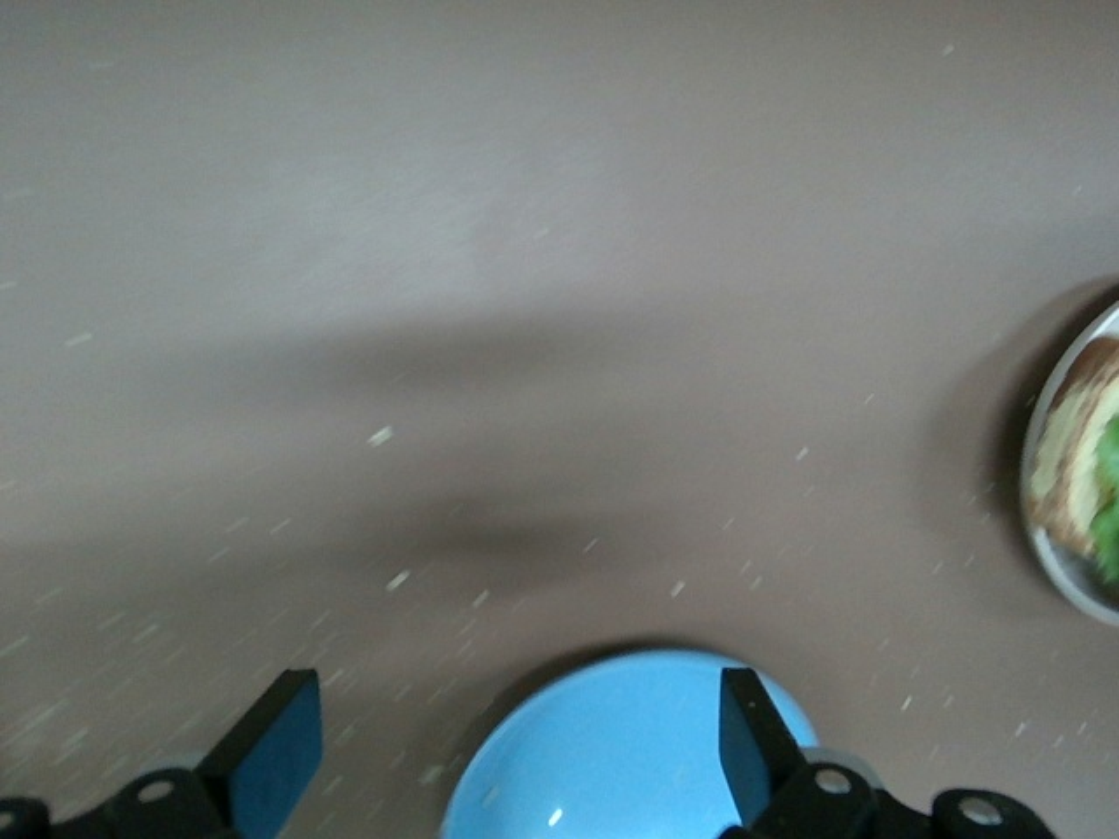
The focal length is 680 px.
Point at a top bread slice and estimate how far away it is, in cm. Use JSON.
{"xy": [1067, 499], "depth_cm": 31.7}
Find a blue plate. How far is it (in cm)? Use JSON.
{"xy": [607, 755], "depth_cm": 35.4}
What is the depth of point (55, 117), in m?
0.260
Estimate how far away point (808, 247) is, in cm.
32.1
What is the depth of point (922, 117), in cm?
31.7
